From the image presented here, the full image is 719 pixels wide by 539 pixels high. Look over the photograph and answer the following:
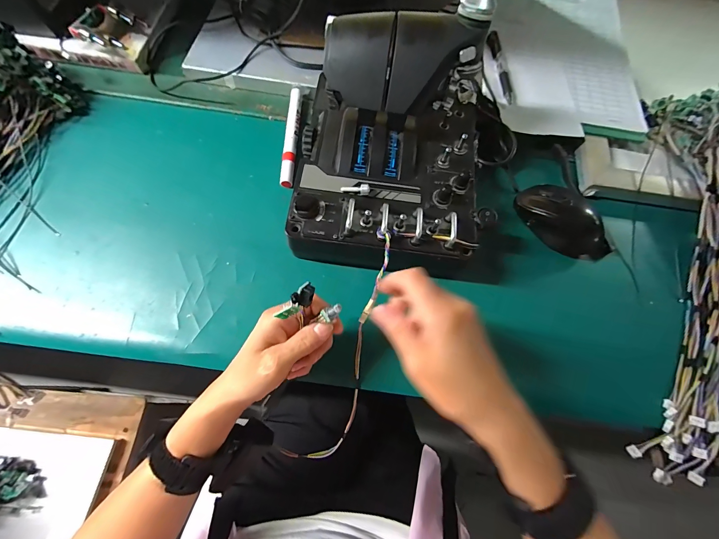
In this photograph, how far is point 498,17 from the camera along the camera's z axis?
1.493 ft

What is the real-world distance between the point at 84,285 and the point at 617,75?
71.4cm

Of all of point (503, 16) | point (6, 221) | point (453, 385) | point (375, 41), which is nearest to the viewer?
point (453, 385)

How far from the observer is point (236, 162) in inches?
14.66

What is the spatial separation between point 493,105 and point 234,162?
1.077 feet

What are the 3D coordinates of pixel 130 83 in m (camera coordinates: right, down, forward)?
(-0.307, -0.249, 0.413)

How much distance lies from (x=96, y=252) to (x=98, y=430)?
0.37 m

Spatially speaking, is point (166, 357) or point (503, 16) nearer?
point (166, 357)

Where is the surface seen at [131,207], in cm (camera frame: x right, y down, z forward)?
(-25.4, -6.9, 34.2)

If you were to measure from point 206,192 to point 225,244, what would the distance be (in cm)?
7.5

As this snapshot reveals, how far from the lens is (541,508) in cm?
19.5

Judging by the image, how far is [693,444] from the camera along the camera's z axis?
0.936 ft

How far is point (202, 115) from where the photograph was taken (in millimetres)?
399

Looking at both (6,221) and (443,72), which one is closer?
(443,72)

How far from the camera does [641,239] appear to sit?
365 mm

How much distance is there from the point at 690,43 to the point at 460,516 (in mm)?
989

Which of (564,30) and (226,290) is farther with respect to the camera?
(564,30)

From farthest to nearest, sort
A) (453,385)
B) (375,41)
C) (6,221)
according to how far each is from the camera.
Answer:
(6,221)
(375,41)
(453,385)

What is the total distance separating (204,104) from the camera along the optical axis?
40.9 cm

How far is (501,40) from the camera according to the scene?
1.451 ft

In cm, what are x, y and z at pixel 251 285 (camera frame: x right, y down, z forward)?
(-11.2, 1.6, 31.9)

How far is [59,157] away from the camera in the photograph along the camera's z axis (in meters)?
0.36
